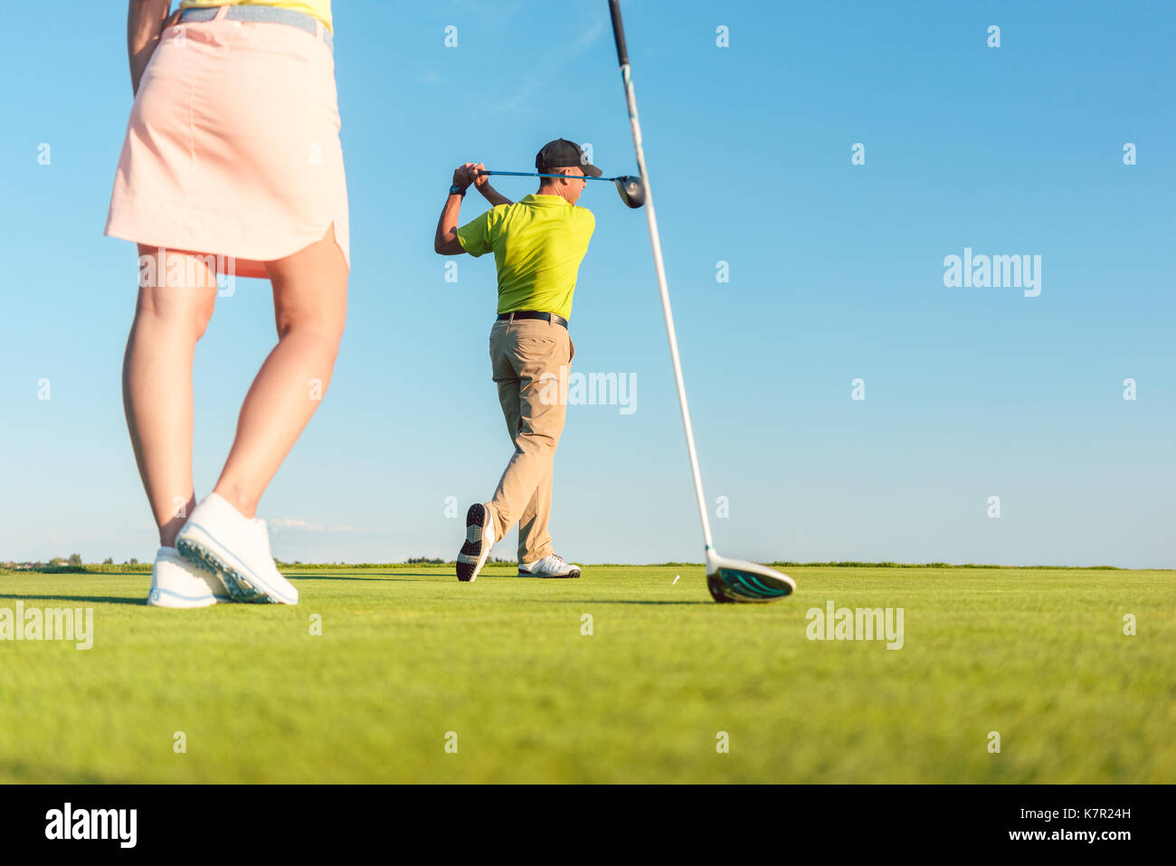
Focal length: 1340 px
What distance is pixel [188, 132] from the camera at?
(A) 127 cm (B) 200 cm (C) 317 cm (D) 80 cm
C
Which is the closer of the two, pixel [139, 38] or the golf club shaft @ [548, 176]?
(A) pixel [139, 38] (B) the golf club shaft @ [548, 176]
A
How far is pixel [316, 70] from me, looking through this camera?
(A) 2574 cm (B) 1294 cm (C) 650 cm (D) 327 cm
D
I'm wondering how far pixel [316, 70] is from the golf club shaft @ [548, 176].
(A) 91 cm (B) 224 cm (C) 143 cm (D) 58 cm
C
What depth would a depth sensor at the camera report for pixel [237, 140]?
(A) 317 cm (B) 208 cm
A
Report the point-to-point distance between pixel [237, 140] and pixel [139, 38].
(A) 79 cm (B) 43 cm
B
